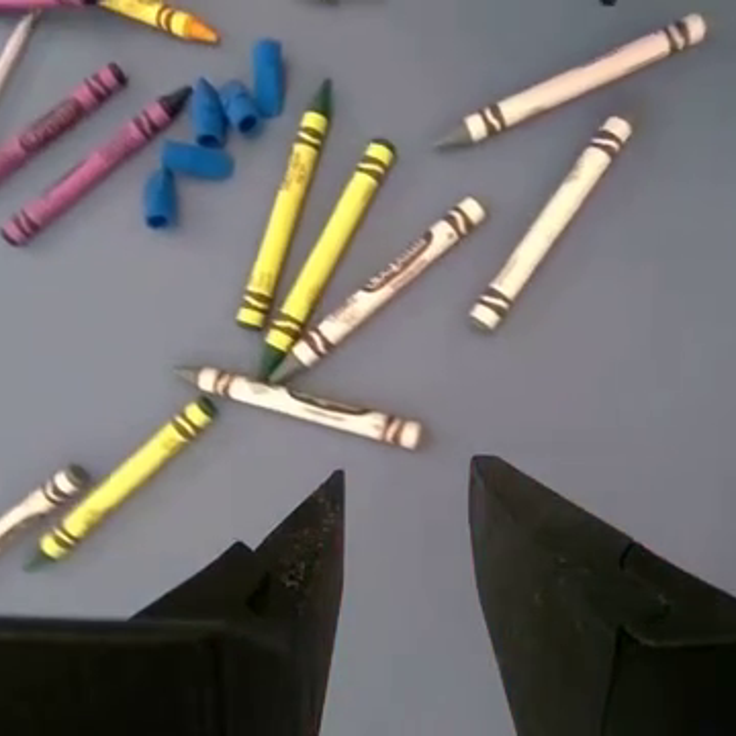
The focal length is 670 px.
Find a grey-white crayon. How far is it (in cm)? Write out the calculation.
Pixel: (307, 405)
Opposite edges: (184, 375), (419, 437)
Size in pixels = sqrt((419 - 184)^2 + (437 - 375)^2) = 243 px
Physical size ≈ 8.5 cm
Depth = focal length * physical size / size in pixels = 670 * 8.5 / 243 = 23.4 cm
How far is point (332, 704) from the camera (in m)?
0.21
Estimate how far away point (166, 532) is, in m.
0.23
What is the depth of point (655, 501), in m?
0.20
